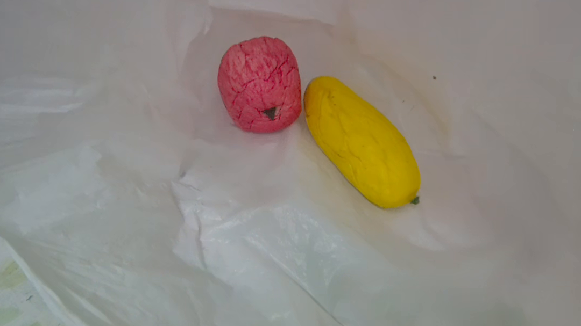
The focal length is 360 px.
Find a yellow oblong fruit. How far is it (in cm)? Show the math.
Location: (361, 142)
Edge pixels: (310, 82), (413, 201)
Apparent size = sqrt((413 - 310)**2 + (201 - 82)**2) = 157 px
Physical size ~ 11.0 cm
Distance = focal length * physical size / apparent size = 360 * 11.0 / 157 = 25.2 cm
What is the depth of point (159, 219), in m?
0.245
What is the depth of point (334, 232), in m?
0.248
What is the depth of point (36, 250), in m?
0.226
